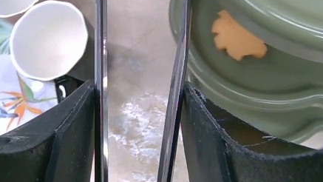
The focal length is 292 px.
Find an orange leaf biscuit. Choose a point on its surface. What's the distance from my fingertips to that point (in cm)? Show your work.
Where the fingertips would meet: pixel (138, 87), depth: about 14.9 cm
Orange leaf biscuit: pixel (237, 37), depth: about 21.7 cm
Ahead = object depth - fingertip depth = 21.7 - 14.9 = 6.8 cm
Right of the fingertips: about 7.3 cm
Down from the fingertips: about -2.9 cm
Total distance = sqrt(ahead^2 + right^2 + down^2) = sqrt(6.8^2 + 7.3^2 + (-2.9)^2) = 10.4 cm
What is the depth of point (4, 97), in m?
0.392
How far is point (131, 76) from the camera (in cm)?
37.5
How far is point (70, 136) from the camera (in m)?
0.089
